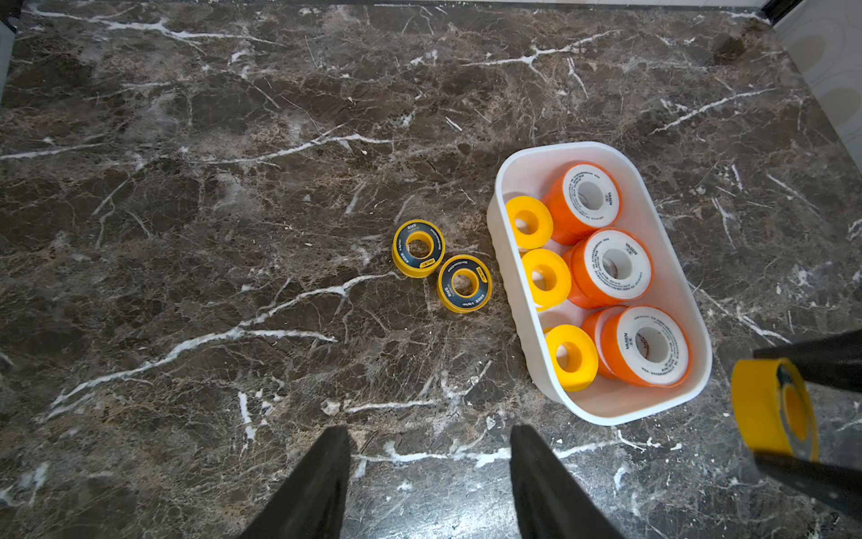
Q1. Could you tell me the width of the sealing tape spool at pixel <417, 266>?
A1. 5.8 centimeters

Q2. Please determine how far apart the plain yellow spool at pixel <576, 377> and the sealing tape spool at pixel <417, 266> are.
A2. 18.2 centimeters

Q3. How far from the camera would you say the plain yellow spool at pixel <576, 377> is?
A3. 28.8 centimeters

